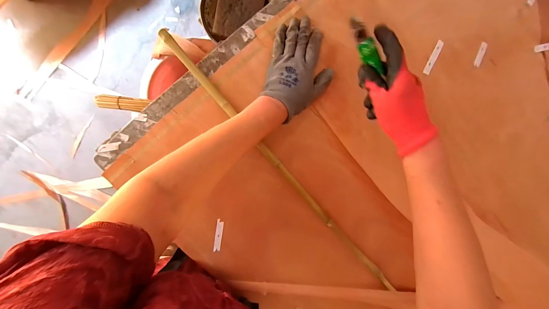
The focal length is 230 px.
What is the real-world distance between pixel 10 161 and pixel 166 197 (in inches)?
52.80

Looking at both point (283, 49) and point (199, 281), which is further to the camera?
point (283, 49)

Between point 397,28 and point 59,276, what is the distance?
0.592 meters

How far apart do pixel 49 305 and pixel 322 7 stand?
1.710ft

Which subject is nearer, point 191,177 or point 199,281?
point 199,281

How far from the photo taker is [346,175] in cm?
47.5

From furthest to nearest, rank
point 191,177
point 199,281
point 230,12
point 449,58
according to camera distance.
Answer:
point 230,12
point 449,58
point 191,177
point 199,281

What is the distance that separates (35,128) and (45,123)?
1.92 inches

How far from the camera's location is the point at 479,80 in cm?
47.7

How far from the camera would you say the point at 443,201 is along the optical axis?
29.4 centimetres

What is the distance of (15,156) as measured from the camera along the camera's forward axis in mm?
1083

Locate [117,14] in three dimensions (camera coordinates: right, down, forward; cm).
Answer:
(-70.5, -63.1, 104.9)

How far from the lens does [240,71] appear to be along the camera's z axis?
0.435m

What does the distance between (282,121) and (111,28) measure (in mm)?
1115

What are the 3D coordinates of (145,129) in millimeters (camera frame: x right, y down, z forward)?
(-235, -45, 426)

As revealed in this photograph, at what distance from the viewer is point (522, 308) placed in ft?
1.494

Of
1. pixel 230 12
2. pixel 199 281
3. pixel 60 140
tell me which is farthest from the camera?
pixel 60 140

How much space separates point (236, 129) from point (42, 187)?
135.9 centimetres

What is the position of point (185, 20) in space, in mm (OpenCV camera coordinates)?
(-425, -639, 1112)

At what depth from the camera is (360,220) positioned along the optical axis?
486 millimetres

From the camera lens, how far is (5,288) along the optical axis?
0.162 metres

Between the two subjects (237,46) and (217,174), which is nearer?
(217,174)

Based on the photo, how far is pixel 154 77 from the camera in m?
0.675
